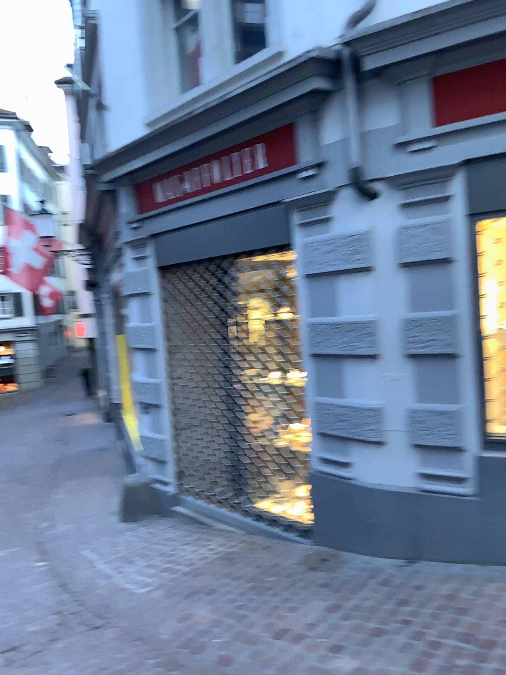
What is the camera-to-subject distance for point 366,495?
360cm

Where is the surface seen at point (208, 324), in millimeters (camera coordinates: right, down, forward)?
(-358, -48, 4621)

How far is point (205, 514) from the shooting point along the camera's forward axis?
15.9 ft

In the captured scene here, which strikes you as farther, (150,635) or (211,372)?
(211,372)

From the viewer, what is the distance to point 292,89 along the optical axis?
11.4 feet

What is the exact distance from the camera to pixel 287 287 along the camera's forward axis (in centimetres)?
425

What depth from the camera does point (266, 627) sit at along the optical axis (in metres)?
2.92

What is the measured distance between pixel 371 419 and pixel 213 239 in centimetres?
191

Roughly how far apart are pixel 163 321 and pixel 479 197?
2785mm

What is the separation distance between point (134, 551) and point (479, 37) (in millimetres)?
4097

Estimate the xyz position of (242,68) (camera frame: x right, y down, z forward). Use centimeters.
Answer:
(-7, -185, 398)

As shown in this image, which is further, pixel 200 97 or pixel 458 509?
pixel 200 97

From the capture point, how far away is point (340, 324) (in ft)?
11.9

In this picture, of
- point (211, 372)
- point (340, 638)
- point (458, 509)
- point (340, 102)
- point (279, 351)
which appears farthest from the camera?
point (211, 372)

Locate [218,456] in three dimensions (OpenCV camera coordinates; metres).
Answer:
(-0.28, 1.06, 4.75)

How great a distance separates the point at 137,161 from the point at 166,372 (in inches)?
72.3

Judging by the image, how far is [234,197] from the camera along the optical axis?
4.17 m

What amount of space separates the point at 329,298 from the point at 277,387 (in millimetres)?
1047

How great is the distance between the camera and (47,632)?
324 cm

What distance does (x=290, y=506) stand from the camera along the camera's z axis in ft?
14.3

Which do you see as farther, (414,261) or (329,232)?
(329,232)

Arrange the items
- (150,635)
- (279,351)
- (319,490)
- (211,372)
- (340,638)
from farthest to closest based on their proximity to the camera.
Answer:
(211,372), (279,351), (319,490), (150,635), (340,638)

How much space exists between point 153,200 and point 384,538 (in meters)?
3.31
